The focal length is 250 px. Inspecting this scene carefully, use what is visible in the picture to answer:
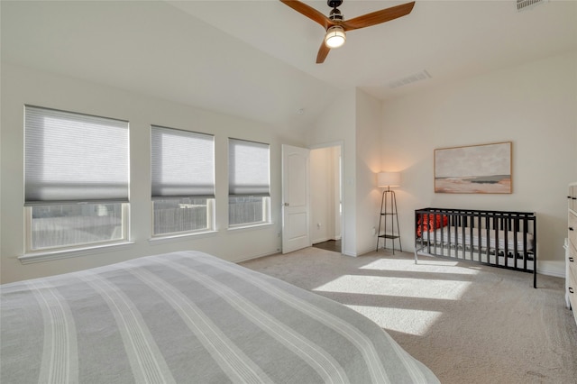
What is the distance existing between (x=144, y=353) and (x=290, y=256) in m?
3.73

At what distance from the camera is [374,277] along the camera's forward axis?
333 cm

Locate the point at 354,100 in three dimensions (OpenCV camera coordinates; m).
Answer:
(1.15, -1.59, 4.40)

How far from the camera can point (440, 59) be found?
11.3ft

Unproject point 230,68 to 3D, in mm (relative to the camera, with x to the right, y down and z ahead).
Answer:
(-765, -1631, 3340)

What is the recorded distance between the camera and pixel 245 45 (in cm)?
315

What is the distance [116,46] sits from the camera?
8.55 feet

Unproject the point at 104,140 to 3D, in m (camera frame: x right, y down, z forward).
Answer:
(-2.11, -0.59, 2.90)

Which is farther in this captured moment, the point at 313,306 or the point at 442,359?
the point at 442,359

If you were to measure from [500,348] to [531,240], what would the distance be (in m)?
2.01

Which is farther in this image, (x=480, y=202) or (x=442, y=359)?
(x=480, y=202)

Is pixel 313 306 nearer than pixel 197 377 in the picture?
No

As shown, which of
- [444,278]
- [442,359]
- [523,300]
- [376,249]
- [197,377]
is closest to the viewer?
[197,377]

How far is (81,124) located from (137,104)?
0.63m

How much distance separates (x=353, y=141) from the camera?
4406mm

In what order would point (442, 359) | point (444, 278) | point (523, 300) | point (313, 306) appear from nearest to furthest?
point (313, 306), point (442, 359), point (523, 300), point (444, 278)

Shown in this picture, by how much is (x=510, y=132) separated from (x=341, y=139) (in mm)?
2470

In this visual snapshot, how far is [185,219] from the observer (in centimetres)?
365

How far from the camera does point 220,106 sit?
12.4ft

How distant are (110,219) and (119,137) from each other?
38.6 inches

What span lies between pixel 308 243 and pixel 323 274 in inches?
65.0

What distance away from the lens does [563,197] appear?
3361 mm

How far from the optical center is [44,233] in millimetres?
2613
